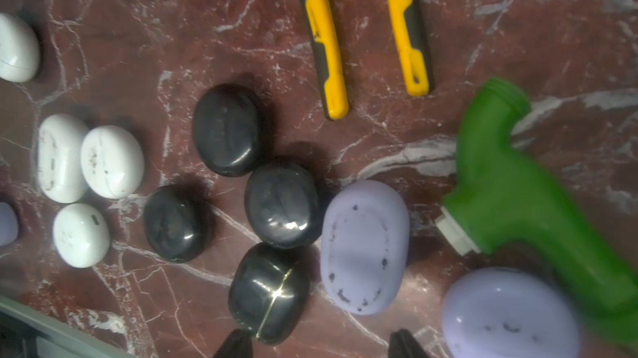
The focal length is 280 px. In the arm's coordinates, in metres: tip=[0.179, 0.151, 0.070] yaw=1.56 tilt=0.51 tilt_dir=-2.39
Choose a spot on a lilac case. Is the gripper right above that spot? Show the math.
Lilac case: at (364, 245)
Where the gripper would land: (348, 293)
Error right in the image: about 0.007 m
Error up in the image: about 0.022 m
Image right, in the arm's axes = (cos(yaw), sin(yaw)) = (cos(1.56), sin(1.56)) = (0.011, 1.000)
Image up, in the arm's axes = (-sin(yaw), cos(yaw)) = (-1.000, 0.011)
Move = error right * image right + error up * image up = 0.007 * (0.011, 1.000) + 0.022 * (-1.000, 0.011) = (-0.022, 0.007) m
Target = tip + move = (0.179, 0.151) + (-0.022, 0.007) = (0.157, 0.158) m
Length of the move = sqrt((-0.022)^2 + 0.007^2) = 0.023 m
Lined up (within 0.02 m)? 0.023 >= 0.02, so no
